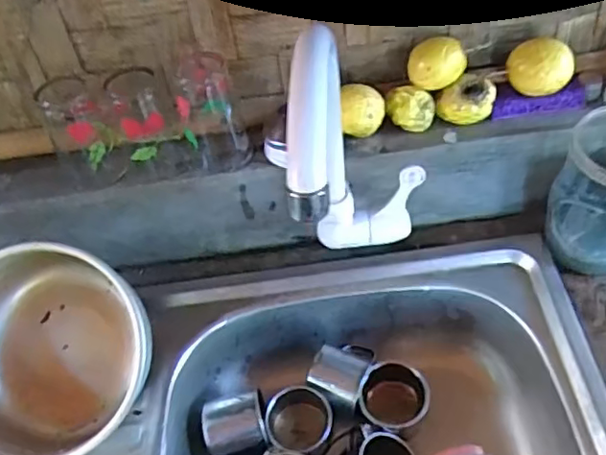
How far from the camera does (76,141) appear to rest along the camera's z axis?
574 millimetres

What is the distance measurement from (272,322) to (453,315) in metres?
0.202

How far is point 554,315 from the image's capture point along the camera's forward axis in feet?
1.929

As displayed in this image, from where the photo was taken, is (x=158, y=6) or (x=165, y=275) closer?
(x=158, y=6)

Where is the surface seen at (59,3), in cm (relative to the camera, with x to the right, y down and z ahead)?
(-22.0, -20.3, 54.4)

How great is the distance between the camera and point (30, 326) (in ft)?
1.959

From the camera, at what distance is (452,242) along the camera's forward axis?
647 millimetres

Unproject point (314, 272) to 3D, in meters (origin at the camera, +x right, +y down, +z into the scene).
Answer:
(0.012, 0.049, 0.656)

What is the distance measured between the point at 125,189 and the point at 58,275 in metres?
0.106

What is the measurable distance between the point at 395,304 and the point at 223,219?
21.2cm

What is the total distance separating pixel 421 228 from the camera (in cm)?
68.3

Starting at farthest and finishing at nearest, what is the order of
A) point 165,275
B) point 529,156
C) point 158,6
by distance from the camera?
point 165,275
point 529,156
point 158,6

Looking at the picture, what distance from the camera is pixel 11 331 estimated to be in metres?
0.590

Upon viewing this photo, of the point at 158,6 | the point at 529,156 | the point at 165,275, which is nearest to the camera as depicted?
the point at 158,6

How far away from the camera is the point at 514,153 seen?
1.992 ft

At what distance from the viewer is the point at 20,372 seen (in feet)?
1.957

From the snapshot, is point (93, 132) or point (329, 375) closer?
point (93, 132)

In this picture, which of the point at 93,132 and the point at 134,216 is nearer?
the point at 93,132

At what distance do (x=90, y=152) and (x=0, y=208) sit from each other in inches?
5.07

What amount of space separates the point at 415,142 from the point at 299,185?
0.319 meters

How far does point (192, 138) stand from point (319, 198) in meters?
0.297

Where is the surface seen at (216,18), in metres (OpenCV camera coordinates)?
(-0.082, -0.198, 0.566)

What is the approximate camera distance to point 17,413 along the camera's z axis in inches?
23.48
